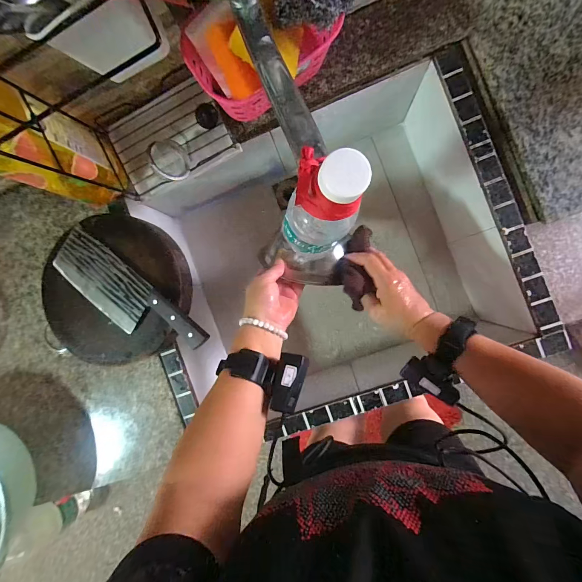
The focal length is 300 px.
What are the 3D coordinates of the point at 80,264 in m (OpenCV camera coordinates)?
(-0.359, -0.045, 0.518)

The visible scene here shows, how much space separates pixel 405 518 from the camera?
0.667ft

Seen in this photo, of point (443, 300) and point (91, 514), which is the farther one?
point (91, 514)

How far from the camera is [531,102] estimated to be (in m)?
0.464

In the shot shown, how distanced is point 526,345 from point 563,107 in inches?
14.47

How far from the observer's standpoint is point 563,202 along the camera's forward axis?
46.7 cm

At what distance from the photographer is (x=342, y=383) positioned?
57.6 cm

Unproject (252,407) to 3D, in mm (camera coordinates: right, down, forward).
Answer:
(-46, 136, 357)

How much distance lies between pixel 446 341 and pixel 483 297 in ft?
0.983

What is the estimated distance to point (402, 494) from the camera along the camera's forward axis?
224 mm

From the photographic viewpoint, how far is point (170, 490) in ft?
0.933

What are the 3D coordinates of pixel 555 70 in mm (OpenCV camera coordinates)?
(401, -333, 460)

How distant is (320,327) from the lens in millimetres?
704

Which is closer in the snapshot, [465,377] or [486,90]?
[465,377]

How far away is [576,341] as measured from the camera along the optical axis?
3.654ft

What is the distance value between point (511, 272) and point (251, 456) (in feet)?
1.581

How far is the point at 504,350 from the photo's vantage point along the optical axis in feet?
1.079

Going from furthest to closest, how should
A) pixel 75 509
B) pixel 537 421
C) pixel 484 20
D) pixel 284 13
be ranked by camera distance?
pixel 75 509 → pixel 484 20 → pixel 284 13 → pixel 537 421

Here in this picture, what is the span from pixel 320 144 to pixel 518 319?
487 millimetres

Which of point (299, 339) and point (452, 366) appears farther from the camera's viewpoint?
point (299, 339)

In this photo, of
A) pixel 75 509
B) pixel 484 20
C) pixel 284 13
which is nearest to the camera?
pixel 284 13

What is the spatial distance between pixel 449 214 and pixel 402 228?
0.095 m

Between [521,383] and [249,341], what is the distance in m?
0.300
